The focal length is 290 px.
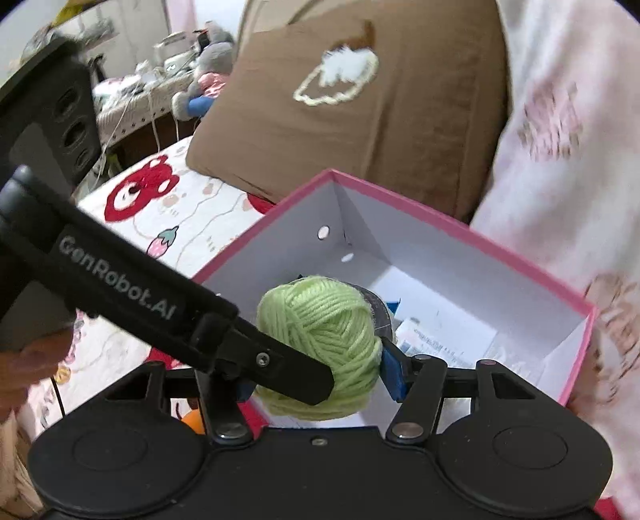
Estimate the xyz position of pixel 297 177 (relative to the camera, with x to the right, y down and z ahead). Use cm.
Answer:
(-2.9, -13.3, 38.4)

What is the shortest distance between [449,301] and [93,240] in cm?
30.4

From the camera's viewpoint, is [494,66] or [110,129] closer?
[494,66]

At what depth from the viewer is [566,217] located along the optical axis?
0.17 metres

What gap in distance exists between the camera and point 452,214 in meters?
0.28

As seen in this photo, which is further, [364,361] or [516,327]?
[516,327]

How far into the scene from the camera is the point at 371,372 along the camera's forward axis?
0.12m

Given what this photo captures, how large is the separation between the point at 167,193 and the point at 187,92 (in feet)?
2.51

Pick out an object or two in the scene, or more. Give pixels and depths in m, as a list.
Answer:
- brown pillow (360, 132): 0.289 m
- box (440, 248): 0.251 m

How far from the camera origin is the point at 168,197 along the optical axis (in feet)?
1.86

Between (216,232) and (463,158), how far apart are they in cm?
37.1

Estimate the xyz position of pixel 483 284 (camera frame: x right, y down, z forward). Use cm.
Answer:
(14.4, 0.6, 23.3)

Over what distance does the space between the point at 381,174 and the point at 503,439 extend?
27.9 cm

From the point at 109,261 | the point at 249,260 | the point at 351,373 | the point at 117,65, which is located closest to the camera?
the point at 109,261

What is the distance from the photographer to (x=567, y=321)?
17.2 centimetres

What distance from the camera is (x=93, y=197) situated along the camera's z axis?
0.65 m

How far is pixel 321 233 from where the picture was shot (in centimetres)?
34.1

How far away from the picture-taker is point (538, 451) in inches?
1.62
